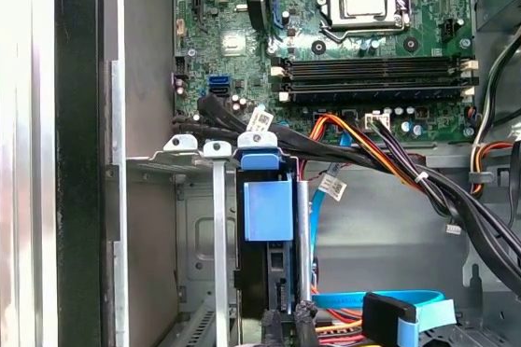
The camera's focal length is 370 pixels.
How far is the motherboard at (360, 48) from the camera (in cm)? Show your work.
Physical size ≈ 24.4 cm
Endpoints: (176, 48), (473, 48)
Size in pixels = 473 − 176 = 297 px
Depth = focal length × physical size / size in pixels = 370 × 24.4 / 297 = 30.4 cm
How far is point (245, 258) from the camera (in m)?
0.166
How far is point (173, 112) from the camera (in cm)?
30.2
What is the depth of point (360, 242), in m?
0.315
